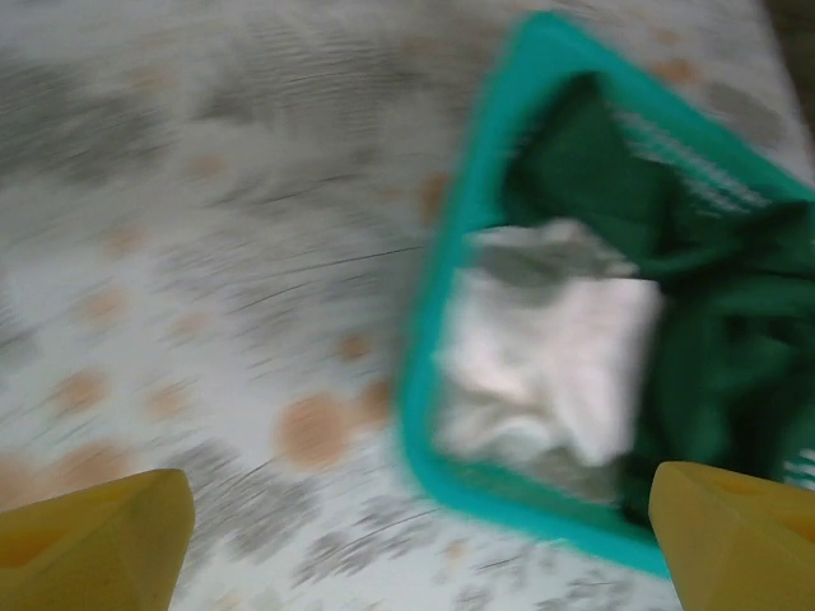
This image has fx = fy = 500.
1. Starting from the middle of the photo, should the arm slide right or left to avoid the white garment located at (x=560, y=358)?
left
2. Placing a thin print of this photo face down on a lightbox and looking down through the paper, which side would the white garment located at (x=560, y=358) appear on: left or right?
left
